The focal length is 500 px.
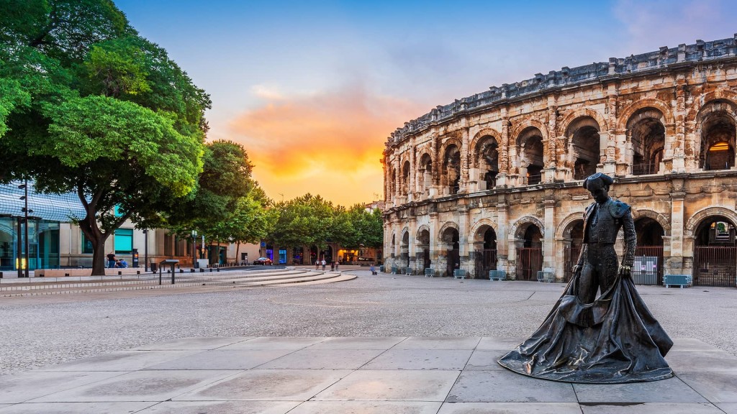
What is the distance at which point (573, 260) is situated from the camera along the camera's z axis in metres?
28.6

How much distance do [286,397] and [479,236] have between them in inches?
1159

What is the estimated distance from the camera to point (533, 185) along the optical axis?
1142 inches

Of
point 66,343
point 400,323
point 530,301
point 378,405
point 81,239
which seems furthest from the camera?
point 81,239

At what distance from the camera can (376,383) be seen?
496 centimetres

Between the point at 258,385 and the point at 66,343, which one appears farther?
the point at 66,343

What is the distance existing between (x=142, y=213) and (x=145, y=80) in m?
8.54

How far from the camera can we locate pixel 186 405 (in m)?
4.25

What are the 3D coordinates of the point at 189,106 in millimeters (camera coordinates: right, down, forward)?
(-7995, -4488, 22375)

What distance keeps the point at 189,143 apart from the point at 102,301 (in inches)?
268

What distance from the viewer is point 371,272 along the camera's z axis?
1658 inches

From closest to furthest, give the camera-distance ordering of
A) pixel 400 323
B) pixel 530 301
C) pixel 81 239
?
pixel 400 323 < pixel 530 301 < pixel 81 239

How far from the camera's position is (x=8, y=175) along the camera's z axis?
2008 centimetres

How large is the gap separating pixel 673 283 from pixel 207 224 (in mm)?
25118

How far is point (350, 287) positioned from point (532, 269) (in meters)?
13.4

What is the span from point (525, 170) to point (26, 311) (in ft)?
87.3

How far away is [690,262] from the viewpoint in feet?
80.6

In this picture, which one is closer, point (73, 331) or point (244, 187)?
point (73, 331)

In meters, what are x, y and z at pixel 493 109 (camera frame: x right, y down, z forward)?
(8.01, -6.26, 32.12)

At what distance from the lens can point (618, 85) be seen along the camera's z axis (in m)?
27.0

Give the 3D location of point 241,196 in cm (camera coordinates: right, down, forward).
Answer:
(-713, -59, 2809)

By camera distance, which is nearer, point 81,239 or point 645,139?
point 645,139

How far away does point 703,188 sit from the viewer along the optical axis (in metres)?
24.7
